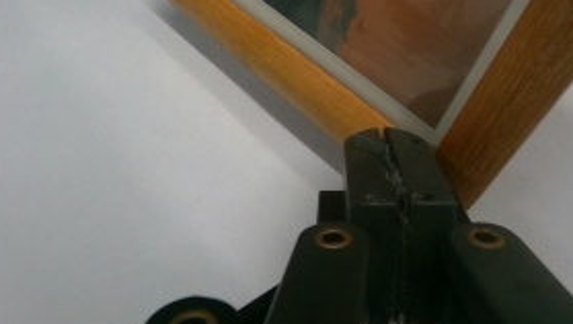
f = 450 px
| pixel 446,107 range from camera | 80 millimetres |
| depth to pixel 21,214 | 129 millimetres |
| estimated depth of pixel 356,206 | 71 millimetres |
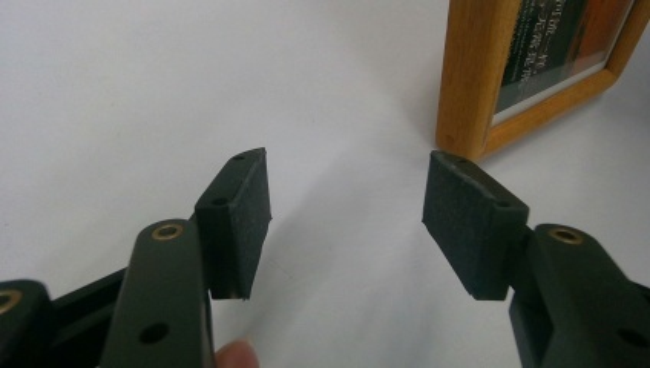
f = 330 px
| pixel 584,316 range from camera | 50 millimetres |
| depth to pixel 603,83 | 174 millimetres |
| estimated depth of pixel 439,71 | 192 millimetres |
